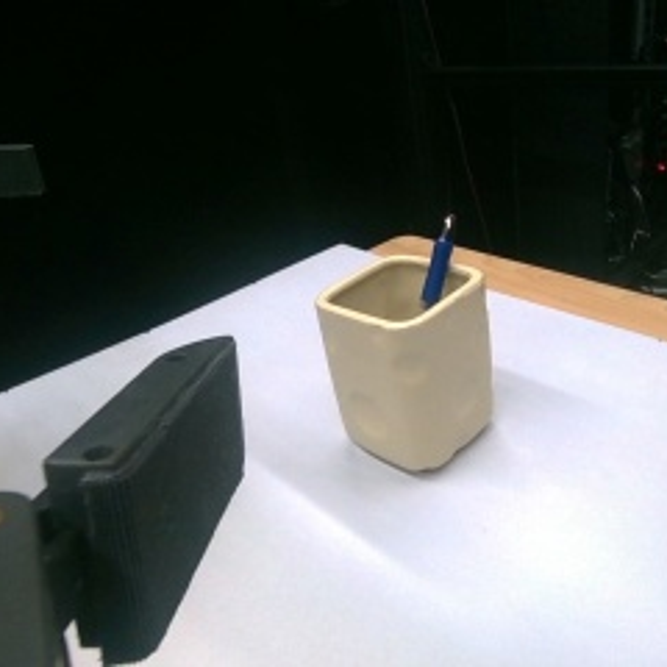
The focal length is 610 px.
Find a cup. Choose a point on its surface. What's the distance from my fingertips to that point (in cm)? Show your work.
Where the fingertips would meet: at (445, 368), depth ≈ 11.2 cm
Cup: at (407, 351), depth ≈ 32.0 cm
Ahead = object depth − fingertip depth = 32.0 − 11.2 = 20.8 cm
Right of the fingertips ≈ -0.4 cm
Down from the fingertips ≈ 0.3 cm
Straight-line distance = √(ahead² + right² + down²) = √(20.8² + (-0.4)² + 0.3²) = 20.8 cm
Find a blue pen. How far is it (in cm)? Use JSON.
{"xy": [434, 270], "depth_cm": 36.8}
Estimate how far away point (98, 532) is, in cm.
6.5
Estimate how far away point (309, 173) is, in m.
1.338
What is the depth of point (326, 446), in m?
0.408
